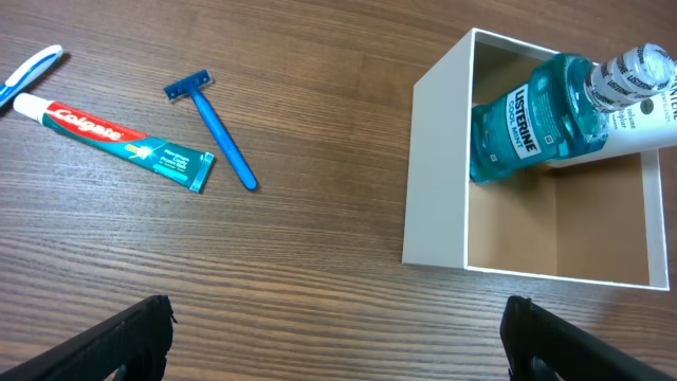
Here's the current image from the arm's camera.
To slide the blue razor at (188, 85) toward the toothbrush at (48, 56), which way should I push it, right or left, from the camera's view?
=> Left.
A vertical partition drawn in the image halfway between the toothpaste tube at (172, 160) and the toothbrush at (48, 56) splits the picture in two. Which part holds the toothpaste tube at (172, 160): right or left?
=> Right.
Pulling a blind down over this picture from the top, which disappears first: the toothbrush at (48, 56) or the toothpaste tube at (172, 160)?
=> The toothbrush.
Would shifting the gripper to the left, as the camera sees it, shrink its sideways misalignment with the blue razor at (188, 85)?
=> Yes.
